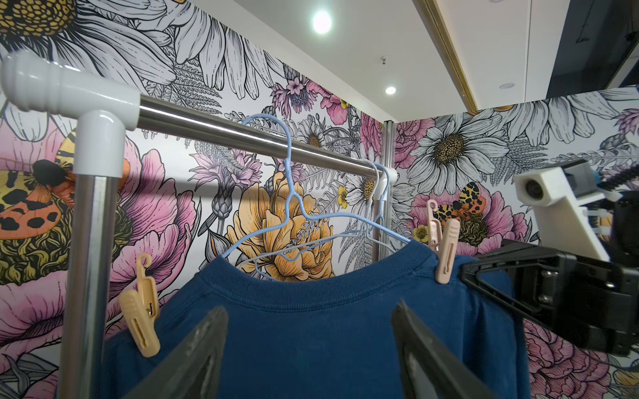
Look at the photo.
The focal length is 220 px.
fingertip approach offset of the peach clothespin at column 442, row 244:
4.4 inches
the peach clothespin at column 442, row 244 left/right of gripper:
Right
